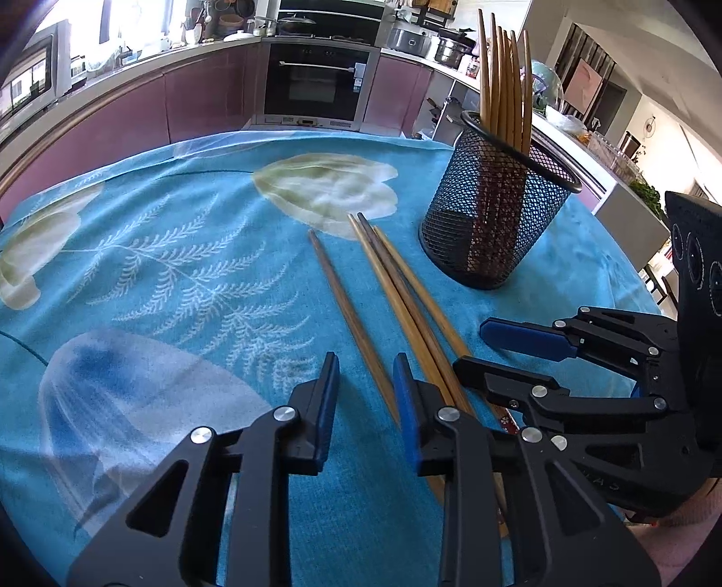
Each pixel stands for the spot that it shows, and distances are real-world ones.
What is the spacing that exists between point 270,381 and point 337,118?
2.406 m

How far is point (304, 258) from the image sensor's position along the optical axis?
0.167 metres

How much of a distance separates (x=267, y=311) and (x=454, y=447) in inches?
4.39

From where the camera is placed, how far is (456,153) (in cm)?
15.3

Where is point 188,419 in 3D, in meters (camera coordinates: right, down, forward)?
(-0.078, 0.057, 0.096)

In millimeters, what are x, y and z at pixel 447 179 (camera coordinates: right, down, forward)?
(55, -74, 167)

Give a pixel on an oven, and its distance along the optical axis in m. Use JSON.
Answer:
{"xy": [316, 86], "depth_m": 1.728}

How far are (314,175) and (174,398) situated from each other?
202 mm

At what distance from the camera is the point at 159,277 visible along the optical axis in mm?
134

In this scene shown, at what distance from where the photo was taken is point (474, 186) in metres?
0.145

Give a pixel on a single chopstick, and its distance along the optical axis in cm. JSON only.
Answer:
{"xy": [348, 312], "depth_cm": 15.0}

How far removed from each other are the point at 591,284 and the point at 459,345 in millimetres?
221

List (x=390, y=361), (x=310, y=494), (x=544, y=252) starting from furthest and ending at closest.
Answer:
(x=544, y=252) > (x=390, y=361) > (x=310, y=494)

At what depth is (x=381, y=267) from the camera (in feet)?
0.567

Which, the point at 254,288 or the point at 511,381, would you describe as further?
the point at 254,288

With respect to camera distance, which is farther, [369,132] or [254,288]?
[369,132]

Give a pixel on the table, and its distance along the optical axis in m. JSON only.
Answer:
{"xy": [180, 253], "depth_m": 0.146}

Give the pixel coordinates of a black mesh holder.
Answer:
(497, 217)

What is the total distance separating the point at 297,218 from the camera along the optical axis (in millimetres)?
188

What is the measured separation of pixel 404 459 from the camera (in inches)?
4.29

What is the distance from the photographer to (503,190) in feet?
0.437
